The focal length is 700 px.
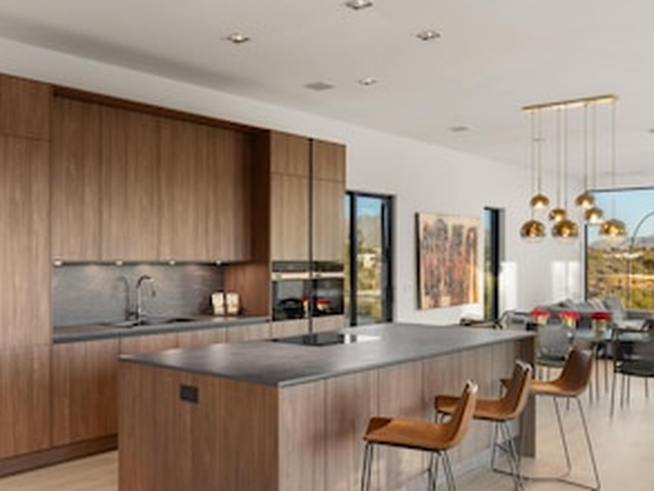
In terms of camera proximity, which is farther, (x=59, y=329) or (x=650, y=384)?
(x=650, y=384)

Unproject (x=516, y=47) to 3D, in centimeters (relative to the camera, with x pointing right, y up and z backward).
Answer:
(143, 154, -570)

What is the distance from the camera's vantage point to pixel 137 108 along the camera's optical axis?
218 inches

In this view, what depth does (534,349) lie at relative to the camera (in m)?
5.67

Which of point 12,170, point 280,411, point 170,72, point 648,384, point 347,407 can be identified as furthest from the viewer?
point 648,384

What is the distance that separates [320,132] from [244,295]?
2425mm

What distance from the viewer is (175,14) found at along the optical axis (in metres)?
4.65

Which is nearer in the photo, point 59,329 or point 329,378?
point 329,378

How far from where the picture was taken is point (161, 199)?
5848 millimetres

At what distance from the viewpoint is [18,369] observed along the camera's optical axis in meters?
4.52

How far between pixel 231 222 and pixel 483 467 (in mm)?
3042

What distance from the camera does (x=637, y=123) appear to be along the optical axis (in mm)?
9005

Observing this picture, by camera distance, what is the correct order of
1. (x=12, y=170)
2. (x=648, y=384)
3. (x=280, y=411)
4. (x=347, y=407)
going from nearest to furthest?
(x=280, y=411)
(x=347, y=407)
(x=12, y=170)
(x=648, y=384)

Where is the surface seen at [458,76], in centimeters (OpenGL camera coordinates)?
(115, 152, -654)

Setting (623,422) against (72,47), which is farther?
(623,422)

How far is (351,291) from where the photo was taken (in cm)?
882

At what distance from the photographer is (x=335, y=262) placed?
297 inches

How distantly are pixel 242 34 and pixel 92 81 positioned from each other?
141cm

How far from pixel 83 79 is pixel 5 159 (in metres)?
1.32

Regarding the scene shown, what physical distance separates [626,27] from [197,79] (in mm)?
3457

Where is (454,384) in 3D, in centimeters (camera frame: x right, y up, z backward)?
(83, -95, -489)

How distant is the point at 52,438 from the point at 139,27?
9.86 ft

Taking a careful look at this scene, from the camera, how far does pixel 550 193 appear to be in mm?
14016
